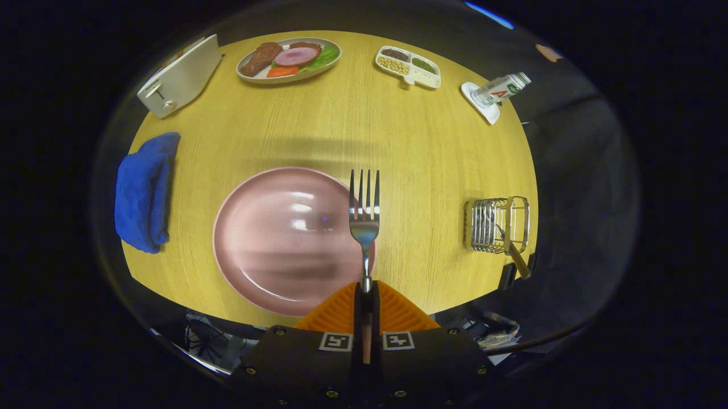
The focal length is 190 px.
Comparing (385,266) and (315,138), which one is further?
(385,266)

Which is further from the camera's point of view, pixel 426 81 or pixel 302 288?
pixel 426 81

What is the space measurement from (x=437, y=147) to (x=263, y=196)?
0.972 feet

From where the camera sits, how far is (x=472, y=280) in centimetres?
32.4

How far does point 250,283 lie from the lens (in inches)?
7.60

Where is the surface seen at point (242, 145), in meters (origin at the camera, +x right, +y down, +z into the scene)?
(-0.182, -0.110, 0.206)

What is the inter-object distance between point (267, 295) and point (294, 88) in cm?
36.8

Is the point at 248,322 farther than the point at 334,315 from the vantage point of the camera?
Yes

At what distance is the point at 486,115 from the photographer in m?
0.360

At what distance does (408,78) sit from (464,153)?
21.2cm

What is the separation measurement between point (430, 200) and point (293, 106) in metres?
0.282

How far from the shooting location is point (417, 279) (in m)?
0.281

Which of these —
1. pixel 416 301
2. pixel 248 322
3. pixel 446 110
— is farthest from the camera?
pixel 446 110

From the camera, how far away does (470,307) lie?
121.6 centimetres

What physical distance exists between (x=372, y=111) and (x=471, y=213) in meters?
0.265

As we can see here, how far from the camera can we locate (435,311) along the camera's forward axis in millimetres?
294

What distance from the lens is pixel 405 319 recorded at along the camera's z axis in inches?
3.38

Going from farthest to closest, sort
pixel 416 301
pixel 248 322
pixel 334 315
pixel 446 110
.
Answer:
1. pixel 446 110
2. pixel 416 301
3. pixel 248 322
4. pixel 334 315

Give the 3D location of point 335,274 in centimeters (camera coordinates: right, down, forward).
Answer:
(-4.4, 9.5, 23.2)

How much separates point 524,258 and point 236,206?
0.702m

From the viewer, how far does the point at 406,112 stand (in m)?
0.288

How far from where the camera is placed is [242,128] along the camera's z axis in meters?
0.205

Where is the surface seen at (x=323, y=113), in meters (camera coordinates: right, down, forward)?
(-0.070, -0.174, 0.244)
